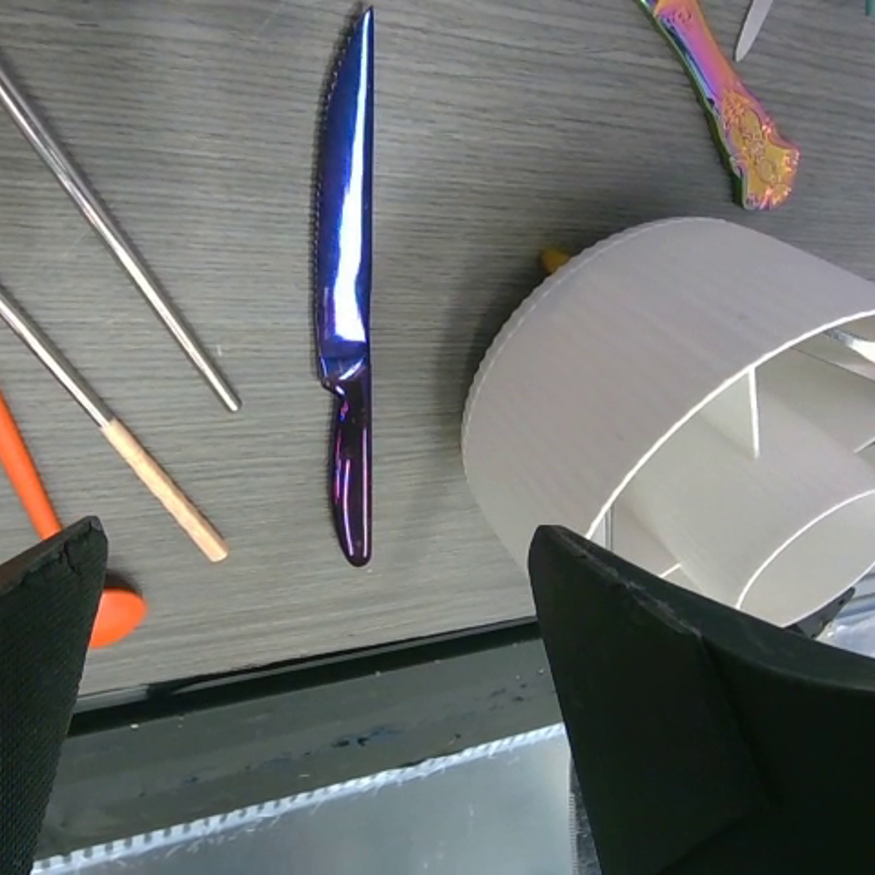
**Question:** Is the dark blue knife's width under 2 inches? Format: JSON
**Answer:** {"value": true}

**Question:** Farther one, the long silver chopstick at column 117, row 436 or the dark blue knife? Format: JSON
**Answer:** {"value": "long silver chopstick"}

